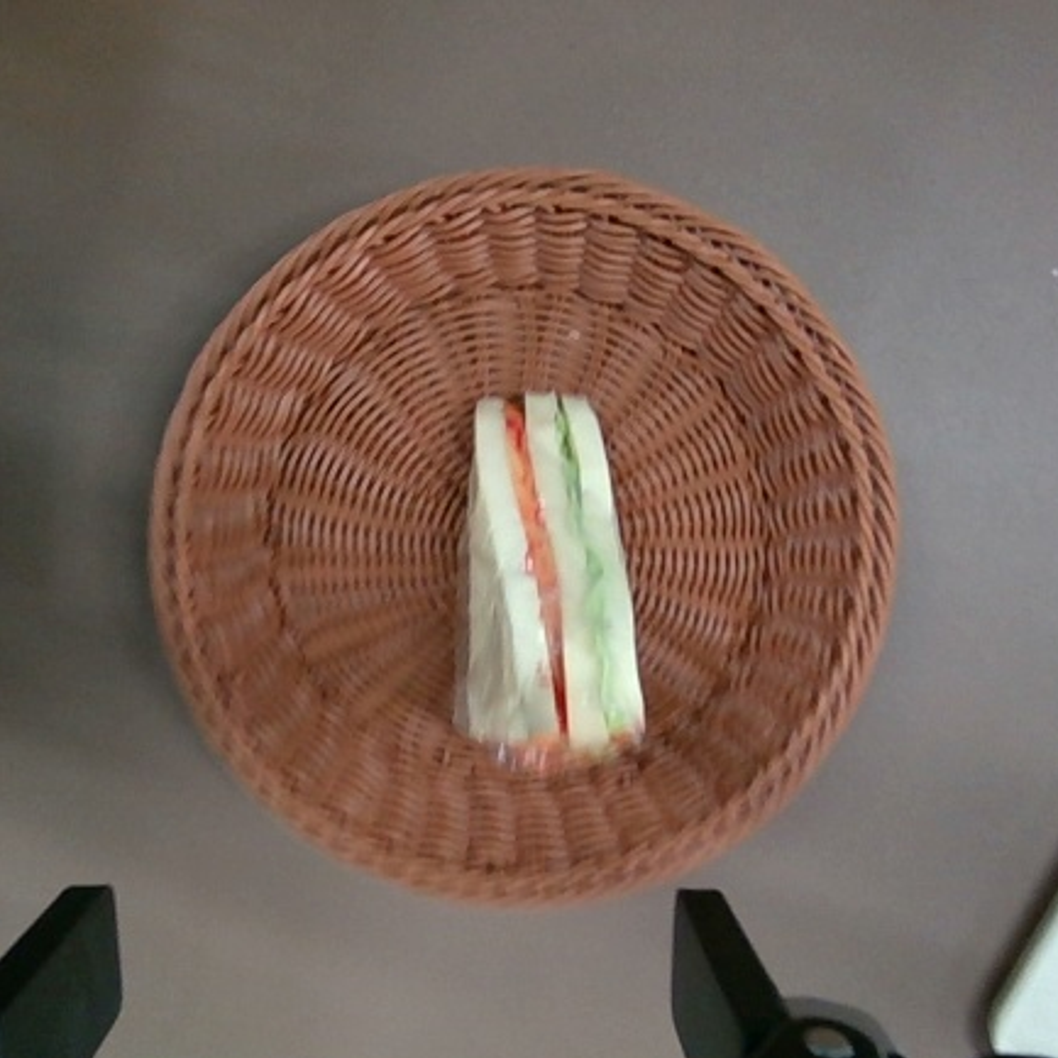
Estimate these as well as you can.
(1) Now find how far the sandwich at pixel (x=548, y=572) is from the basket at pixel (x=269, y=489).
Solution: 14.2 centimeters
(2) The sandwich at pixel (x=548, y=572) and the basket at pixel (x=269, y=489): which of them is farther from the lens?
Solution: the basket
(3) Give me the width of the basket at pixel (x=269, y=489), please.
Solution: 29.0 centimeters
